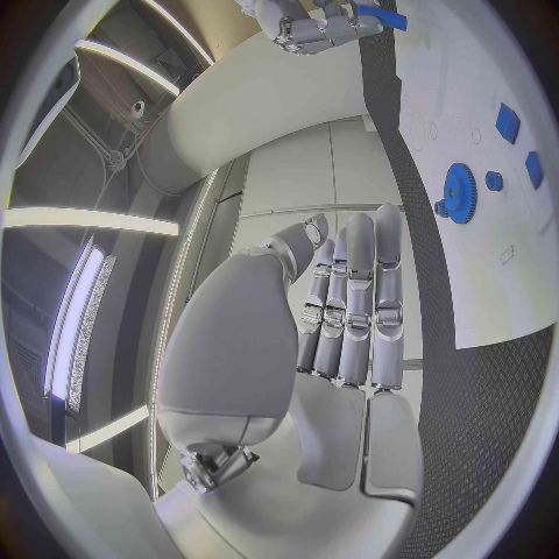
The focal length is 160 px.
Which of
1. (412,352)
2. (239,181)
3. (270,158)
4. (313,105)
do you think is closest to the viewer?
(412,352)

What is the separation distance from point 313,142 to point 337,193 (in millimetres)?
581

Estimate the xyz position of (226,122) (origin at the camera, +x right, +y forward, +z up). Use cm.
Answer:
(-47.4, 104.7, 108.4)

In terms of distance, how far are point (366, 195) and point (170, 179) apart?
1.963 m

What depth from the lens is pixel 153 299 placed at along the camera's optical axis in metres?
1.130

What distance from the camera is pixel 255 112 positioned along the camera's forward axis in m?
0.994

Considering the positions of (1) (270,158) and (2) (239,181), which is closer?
(1) (270,158)

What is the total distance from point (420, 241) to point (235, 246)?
1.184 metres

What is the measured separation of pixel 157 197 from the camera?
1.452 m

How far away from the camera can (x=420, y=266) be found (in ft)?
0.865

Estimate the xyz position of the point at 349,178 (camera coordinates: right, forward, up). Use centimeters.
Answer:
(49.6, 101.1, 60.5)

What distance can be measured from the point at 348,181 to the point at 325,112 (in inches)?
20.59

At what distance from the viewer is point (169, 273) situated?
1.157 m

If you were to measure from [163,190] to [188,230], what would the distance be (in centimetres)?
71.2

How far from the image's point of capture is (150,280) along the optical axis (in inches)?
47.81

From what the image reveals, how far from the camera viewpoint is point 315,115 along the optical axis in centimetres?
100.9

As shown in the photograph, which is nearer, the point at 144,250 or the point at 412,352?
the point at 412,352

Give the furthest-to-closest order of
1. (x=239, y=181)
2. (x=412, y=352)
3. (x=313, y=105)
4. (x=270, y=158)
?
1. (x=239, y=181)
2. (x=270, y=158)
3. (x=313, y=105)
4. (x=412, y=352)

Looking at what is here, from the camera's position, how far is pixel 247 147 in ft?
4.113

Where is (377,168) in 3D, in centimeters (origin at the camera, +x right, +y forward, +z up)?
(71.7, 94.9, 68.2)

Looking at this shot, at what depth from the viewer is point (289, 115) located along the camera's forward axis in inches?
40.29

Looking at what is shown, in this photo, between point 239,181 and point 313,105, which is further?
point 239,181

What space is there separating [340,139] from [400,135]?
3.945 feet
